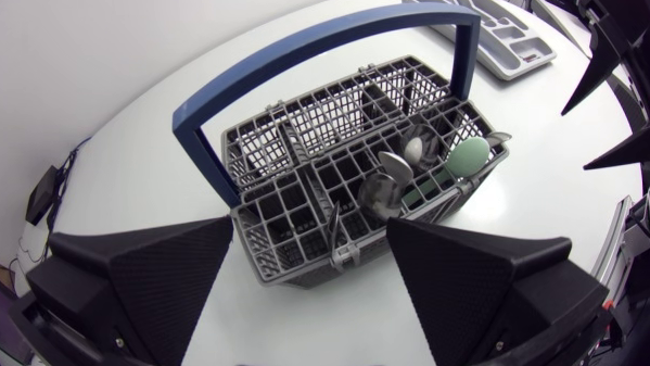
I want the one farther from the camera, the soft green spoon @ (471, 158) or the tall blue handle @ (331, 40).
That's the soft green spoon.
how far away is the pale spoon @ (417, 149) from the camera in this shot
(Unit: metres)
0.159 metres.
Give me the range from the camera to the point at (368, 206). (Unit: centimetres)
Maybe 15.3 centimetres.
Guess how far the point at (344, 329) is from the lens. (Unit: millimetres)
227 millimetres.
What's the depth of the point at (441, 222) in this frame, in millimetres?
That's 262 millimetres.
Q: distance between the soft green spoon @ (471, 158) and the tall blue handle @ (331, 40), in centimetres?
About 11.6 centimetres apart.
